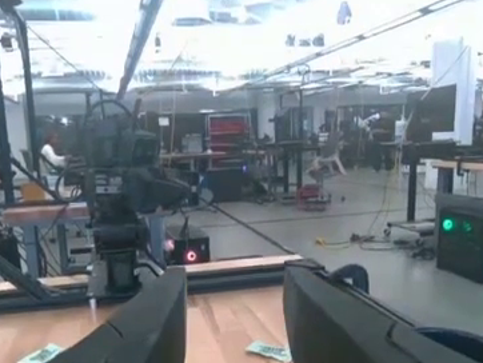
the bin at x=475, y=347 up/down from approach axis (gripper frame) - 7 in down
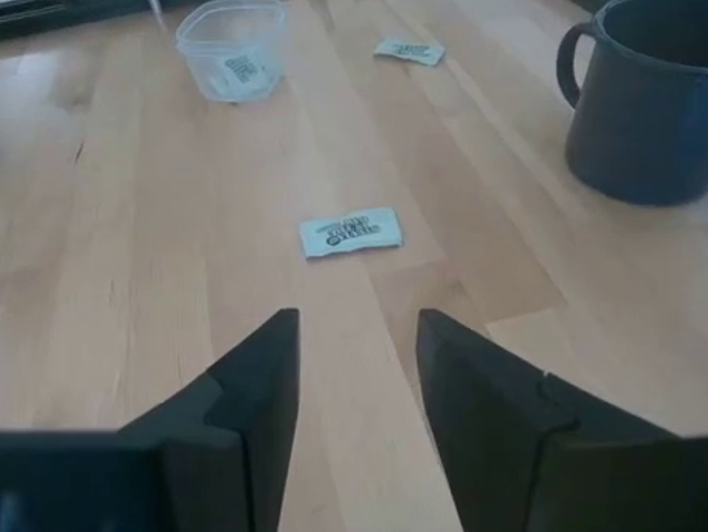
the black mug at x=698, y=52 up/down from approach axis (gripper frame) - 3 in up
